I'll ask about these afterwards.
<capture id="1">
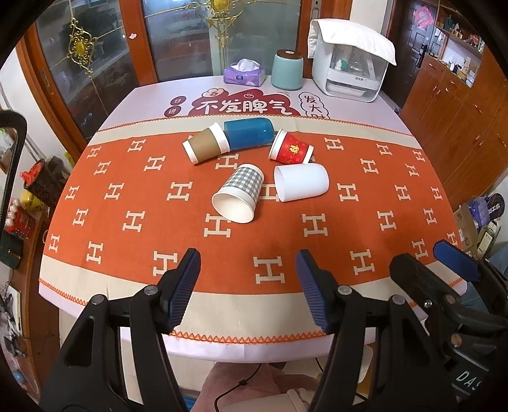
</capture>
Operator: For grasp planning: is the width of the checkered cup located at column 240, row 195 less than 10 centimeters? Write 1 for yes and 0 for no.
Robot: 1
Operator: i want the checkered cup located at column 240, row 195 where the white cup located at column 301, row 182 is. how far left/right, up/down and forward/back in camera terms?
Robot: 10.9 centimeters right, 2.4 centimeters up, 3.7 centimeters forward
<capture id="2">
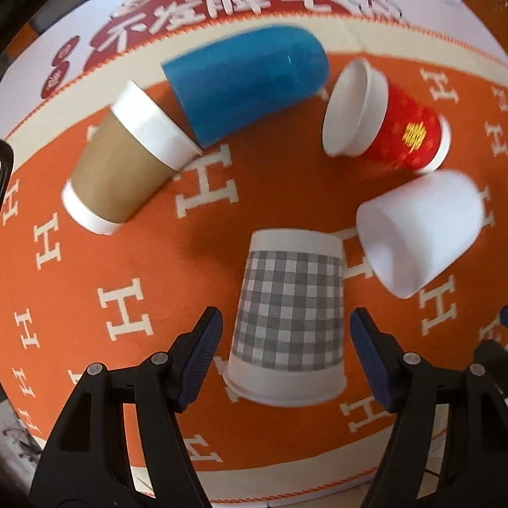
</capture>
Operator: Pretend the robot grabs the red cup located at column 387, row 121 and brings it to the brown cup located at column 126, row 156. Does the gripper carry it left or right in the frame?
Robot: left
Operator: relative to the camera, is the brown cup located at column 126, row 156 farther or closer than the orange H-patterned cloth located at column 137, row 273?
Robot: closer
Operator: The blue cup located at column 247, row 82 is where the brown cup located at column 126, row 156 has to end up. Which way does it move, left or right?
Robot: right
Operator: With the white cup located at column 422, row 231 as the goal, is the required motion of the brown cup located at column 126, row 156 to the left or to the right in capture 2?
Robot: right
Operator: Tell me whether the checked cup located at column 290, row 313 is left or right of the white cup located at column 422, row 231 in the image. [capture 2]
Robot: left
